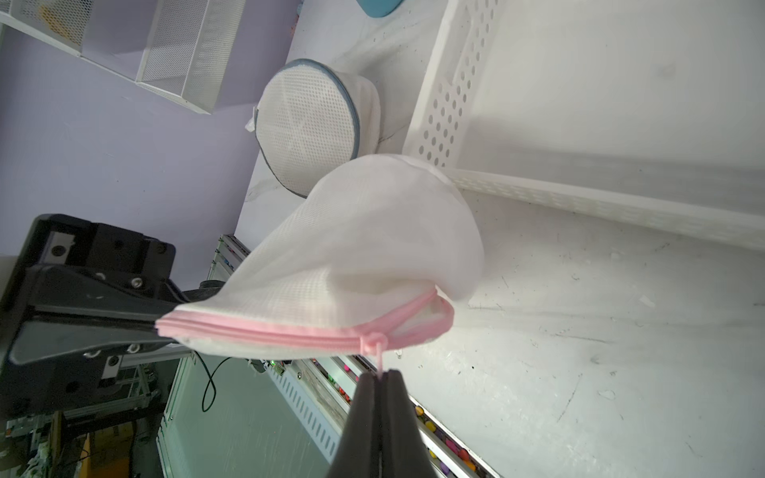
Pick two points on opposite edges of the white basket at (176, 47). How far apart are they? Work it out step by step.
Actual span ≈ 15.5 cm
Opposite edges: (149, 35), (228, 58)
Span in the image = sqrt((228 - 149)^2 + (58 - 35)^2) = 82 px
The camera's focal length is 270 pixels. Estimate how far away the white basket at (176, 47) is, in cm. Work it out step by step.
Depth = focal length * actual span / span in the image = 270 * 15.5 / 82 = 51.0 cm
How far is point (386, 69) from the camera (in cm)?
41.9
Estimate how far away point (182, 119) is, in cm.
57.1
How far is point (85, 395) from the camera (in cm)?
17.0
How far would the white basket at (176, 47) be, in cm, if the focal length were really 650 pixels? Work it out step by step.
Depth = focal length * actual span / span in the image = 650 * 15.5 / 82 = 122.9 cm
